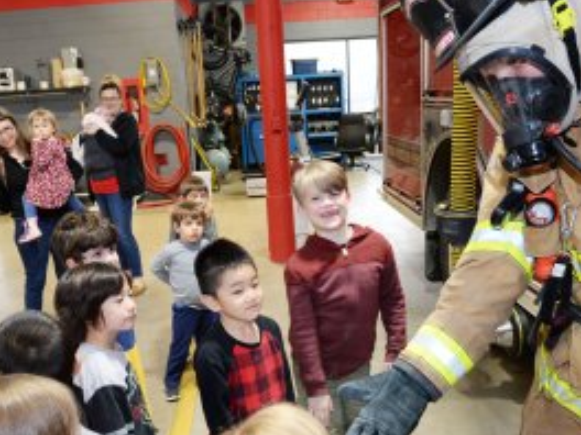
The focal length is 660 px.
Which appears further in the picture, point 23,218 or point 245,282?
point 23,218

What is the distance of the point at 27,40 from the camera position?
12510 millimetres

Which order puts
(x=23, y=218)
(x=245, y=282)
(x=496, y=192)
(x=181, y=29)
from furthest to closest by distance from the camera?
(x=181, y=29), (x=23, y=218), (x=245, y=282), (x=496, y=192)

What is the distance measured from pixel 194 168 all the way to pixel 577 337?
13.1 metres

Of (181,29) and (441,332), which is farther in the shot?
(181,29)

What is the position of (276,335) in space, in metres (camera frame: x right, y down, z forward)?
(-0.06, 0.46, 2.51)

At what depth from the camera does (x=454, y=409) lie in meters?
3.88

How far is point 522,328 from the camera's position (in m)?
3.83

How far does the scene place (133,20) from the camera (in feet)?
41.6

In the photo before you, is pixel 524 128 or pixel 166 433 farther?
pixel 166 433

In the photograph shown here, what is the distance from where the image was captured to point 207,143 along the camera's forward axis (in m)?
14.1

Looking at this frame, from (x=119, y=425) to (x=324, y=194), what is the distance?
120cm

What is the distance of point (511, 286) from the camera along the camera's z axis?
1.84 meters

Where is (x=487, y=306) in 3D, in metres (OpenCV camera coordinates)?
(0.53, 0.25, 1.82)

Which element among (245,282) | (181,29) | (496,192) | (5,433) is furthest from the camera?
(181,29)

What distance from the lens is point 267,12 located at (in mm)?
7372

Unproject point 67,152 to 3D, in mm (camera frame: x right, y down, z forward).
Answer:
(-1880, -529, 5525)

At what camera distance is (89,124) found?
6018mm

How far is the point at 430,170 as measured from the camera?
5593mm

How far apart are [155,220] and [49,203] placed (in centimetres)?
525

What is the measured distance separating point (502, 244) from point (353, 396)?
584 millimetres

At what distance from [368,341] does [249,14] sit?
16444 millimetres

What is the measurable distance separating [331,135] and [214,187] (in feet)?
12.9
